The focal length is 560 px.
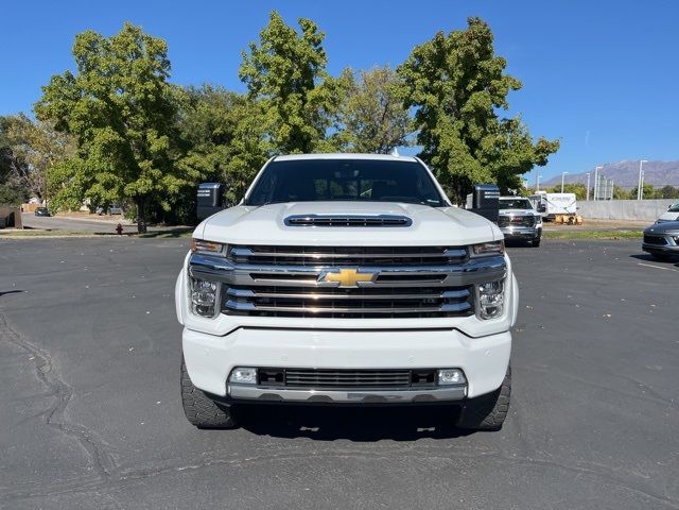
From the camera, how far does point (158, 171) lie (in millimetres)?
30859

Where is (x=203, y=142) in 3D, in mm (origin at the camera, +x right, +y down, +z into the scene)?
(-10041, -8243, 41062)

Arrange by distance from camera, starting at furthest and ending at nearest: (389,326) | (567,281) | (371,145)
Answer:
(371,145), (567,281), (389,326)

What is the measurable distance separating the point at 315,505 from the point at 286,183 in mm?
2860

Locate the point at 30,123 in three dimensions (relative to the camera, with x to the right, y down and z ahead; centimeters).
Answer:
(-3664, -1552, 6606)

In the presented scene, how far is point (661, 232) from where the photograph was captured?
1412 centimetres

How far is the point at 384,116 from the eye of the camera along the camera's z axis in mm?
40812

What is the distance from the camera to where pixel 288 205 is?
13.6ft

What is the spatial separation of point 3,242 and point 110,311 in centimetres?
1916

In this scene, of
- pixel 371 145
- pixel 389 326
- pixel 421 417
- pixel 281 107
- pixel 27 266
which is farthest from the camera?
pixel 371 145

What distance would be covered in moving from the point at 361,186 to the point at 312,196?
52cm

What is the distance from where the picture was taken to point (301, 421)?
408 centimetres

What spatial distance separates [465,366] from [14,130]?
7660cm

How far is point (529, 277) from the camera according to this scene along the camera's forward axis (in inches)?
464

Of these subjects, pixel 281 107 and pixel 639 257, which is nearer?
pixel 639 257

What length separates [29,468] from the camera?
337 cm

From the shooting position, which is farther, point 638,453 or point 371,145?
point 371,145

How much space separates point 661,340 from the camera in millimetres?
6426

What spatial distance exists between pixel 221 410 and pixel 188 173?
101 ft

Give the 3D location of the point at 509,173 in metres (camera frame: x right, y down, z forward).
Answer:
(9.35, -4.46, 30.62)

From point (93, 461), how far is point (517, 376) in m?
3.53

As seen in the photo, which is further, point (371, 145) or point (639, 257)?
point (371, 145)

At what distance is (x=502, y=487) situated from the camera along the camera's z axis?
10.4 ft
